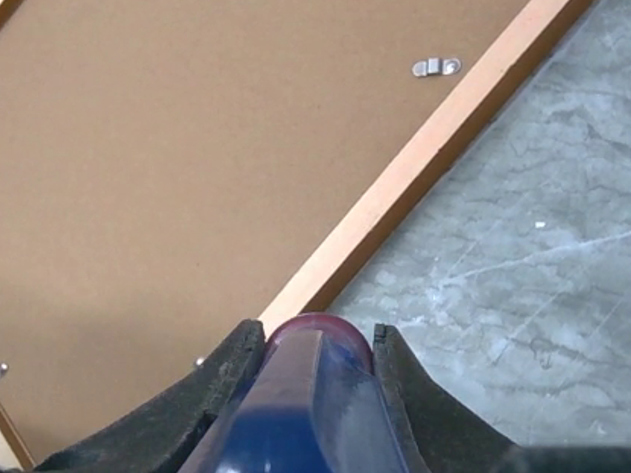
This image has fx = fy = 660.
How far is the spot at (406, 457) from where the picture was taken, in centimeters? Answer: 7.5 cm.
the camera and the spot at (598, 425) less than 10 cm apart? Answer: No.
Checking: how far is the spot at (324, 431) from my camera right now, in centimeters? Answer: 7.5 cm.
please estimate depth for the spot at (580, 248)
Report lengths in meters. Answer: 0.276 m.
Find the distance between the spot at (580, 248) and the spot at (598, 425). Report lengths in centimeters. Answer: 7.3 cm.
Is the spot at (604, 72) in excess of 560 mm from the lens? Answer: No.
